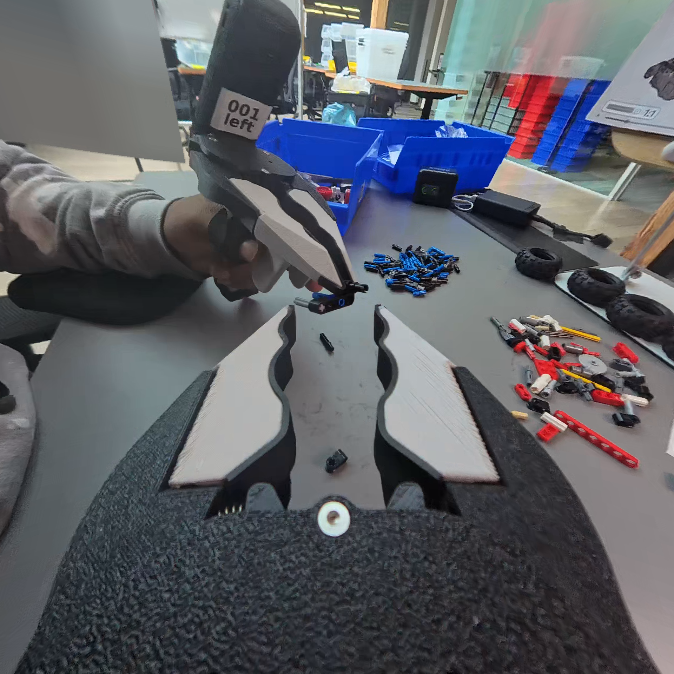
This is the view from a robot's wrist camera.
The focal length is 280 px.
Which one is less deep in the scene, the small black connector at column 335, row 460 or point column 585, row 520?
Point column 585, row 520.

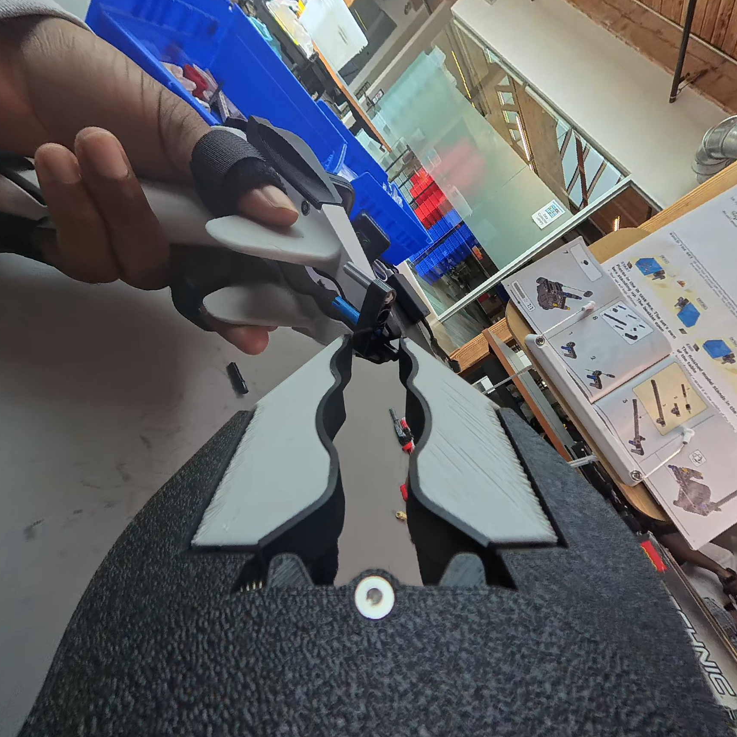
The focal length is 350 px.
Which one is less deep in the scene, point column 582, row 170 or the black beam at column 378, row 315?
The black beam at column 378, row 315.

